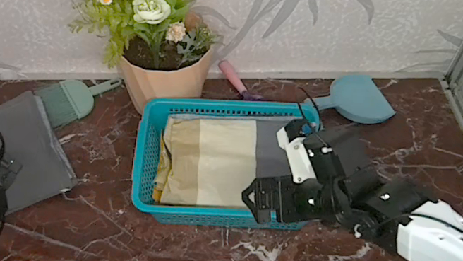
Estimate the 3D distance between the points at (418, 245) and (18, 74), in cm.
99.9
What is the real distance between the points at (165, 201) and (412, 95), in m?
0.654
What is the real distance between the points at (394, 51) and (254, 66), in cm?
33.1
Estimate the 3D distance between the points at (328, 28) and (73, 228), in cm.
70.7
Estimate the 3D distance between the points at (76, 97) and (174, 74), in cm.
29.6
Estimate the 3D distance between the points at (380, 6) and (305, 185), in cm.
58.9
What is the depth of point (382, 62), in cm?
126.0
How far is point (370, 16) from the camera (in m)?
1.159
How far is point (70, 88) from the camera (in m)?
1.211
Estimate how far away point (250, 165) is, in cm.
99.9
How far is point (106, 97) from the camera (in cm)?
120.2
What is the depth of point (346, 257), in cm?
94.0
